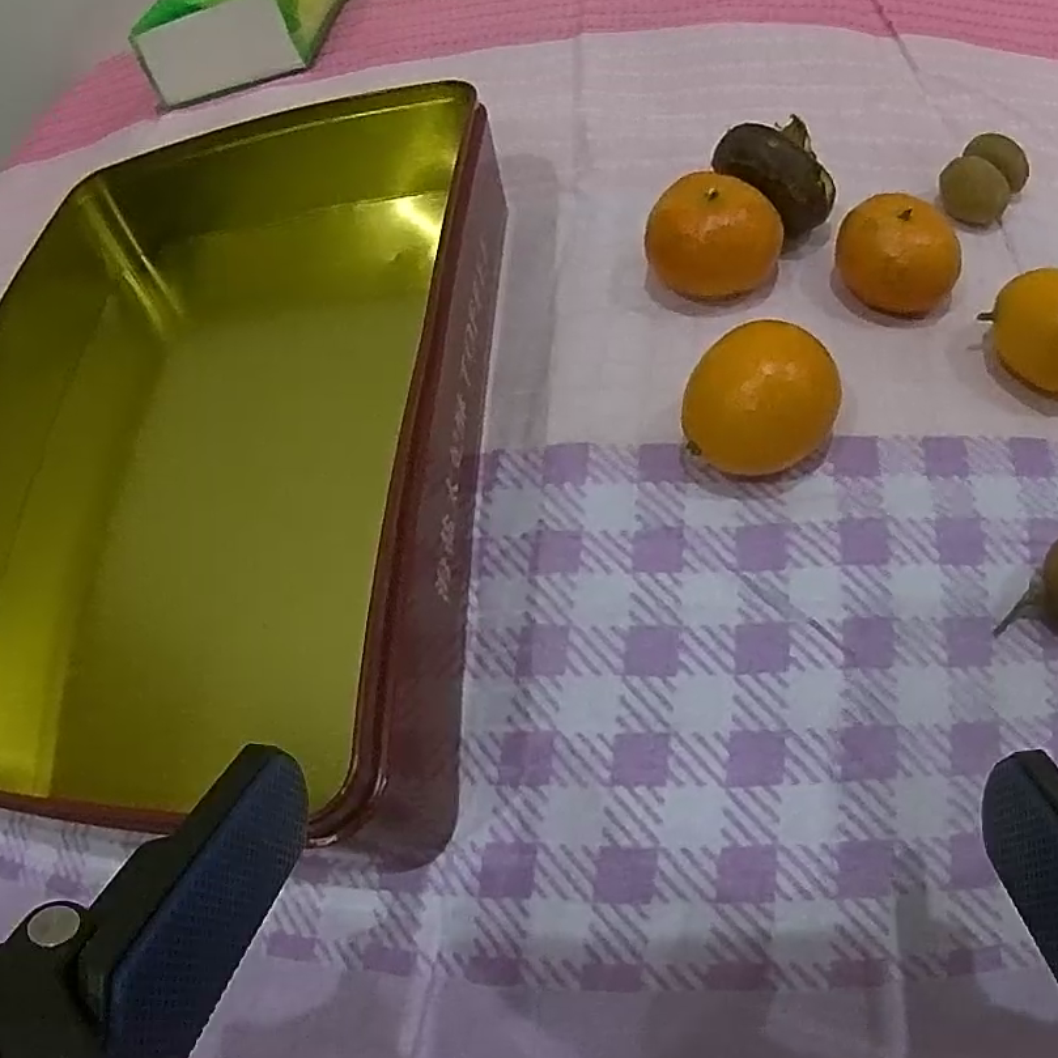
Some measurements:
Can the hand, opened 3 centimeters, get around the orange fruit at (x=765, y=391)? Write 1 for yes and 0 for no.
Answer: 0
In this picture, how far from the camera is the orange fruit at (x=765, y=391) (centimeters)?
Answer: I'd estimate 18.7 centimeters.
